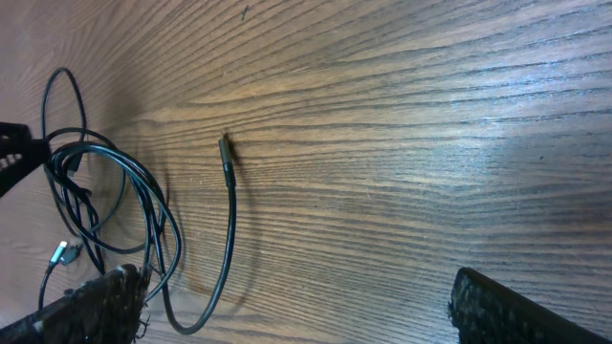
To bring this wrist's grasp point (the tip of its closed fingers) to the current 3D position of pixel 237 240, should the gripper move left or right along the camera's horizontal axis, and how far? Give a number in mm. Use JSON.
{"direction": "left", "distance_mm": 49}

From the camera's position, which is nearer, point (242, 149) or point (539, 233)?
point (539, 233)

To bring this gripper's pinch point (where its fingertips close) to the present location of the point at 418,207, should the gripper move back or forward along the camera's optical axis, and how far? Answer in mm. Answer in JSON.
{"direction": "forward", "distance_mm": 60}

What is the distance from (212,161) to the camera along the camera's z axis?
241 mm

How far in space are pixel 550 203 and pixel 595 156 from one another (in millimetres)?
23

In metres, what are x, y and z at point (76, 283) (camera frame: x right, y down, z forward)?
(-0.305, 0.152, 0.414)

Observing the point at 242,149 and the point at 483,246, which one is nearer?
the point at 483,246

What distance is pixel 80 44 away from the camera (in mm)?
368

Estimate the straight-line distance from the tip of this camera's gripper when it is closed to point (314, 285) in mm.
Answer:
105

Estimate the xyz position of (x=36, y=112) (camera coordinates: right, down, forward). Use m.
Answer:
(-0.405, -0.088, 0.467)

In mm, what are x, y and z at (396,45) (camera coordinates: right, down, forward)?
(47, -63, 156)

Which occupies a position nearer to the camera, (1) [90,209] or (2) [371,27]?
(2) [371,27]

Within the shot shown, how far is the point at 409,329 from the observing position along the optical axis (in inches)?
6.31

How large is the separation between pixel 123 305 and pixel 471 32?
166 mm

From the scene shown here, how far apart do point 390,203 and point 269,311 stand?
119 mm

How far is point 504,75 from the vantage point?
131mm

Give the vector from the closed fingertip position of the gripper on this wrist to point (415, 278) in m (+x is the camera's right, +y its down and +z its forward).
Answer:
(0.057, 0.020, 0.063)

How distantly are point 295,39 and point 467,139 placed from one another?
11.6 centimetres

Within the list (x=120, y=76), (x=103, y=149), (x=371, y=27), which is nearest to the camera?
(x=371, y=27)

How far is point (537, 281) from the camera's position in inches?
5.06

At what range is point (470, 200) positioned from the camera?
141mm

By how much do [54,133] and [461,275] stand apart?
1.574 feet

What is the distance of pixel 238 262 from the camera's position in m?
0.231

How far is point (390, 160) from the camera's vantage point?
0.530ft

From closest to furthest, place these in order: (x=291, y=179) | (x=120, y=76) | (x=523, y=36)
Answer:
1. (x=523, y=36)
2. (x=291, y=179)
3. (x=120, y=76)

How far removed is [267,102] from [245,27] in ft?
0.188

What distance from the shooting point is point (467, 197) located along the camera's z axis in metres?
0.142
